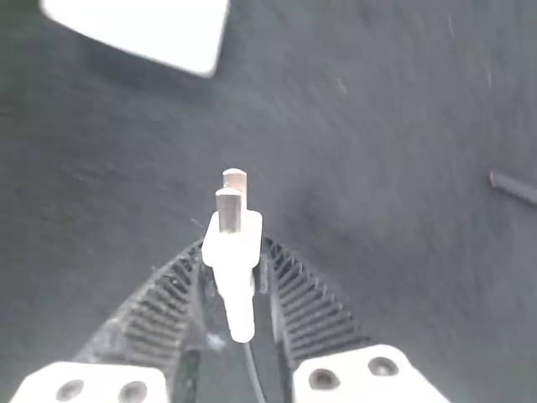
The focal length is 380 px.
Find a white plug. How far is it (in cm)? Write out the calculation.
Pixel: (232, 243)
Endpoints: (202, 253), (260, 257)
Span in the image = √((260 - 202)² + (257 - 253)²) = 58 px
Physical span ≈ 1.7 cm
Distance from the camera = focal length × physical span / span in the image = 380 × 1.7 / 58 = 11.1 cm
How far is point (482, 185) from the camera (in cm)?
15.9
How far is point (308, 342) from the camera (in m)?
0.083
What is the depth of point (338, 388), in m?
0.071
